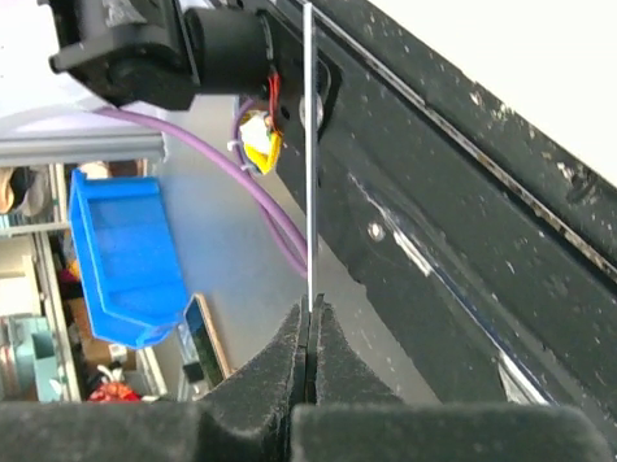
Question: Which of these two is further from the camera: the spot at (85, 184), the spot at (25, 384)? Reply in plain English.
Answer: Looks like the spot at (25, 384).

Question: Need the farther of the spot at (455, 184) and the spot at (579, 404) from the camera. Reply in plain English.
Answer: The spot at (455, 184), by depth.

Question: camera to the spot at (373, 135) distance pls
Roughly is fine. Reply in plain English.
Answer: The spot at (373, 135) sits about 31 centimetres away.

Question: Can you see whether the spot at (18, 335) or the spot at (120, 305) is farther from the camera? Reply in plain English.
Answer: The spot at (18, 335) lies farther out.

